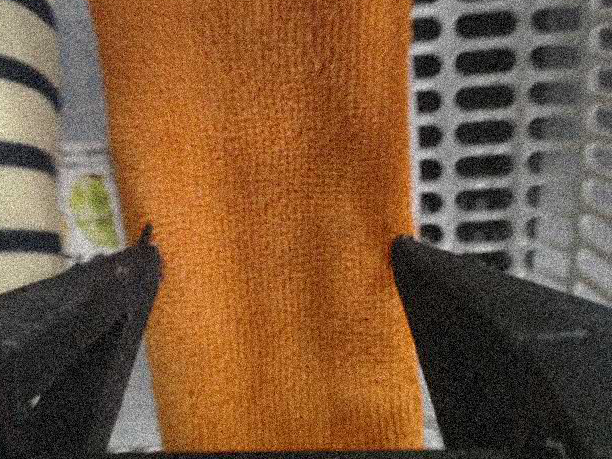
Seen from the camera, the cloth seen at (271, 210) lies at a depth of 17.0 centimetres.
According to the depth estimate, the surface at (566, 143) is 26.1 centimetres from the camera.
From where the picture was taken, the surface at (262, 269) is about 17.0 centimetres away.
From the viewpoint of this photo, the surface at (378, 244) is 17.1 centimetres away.
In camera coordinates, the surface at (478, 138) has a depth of 26.0 centimetres.
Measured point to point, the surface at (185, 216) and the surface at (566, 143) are 16.6 centimetres apart.
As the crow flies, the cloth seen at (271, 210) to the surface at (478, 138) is 12.3 centimetres.
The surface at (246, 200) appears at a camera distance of 17.1 centimetres.
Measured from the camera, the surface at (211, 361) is 16.3 centimetres away.
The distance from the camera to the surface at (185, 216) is 17.0 centimetres.
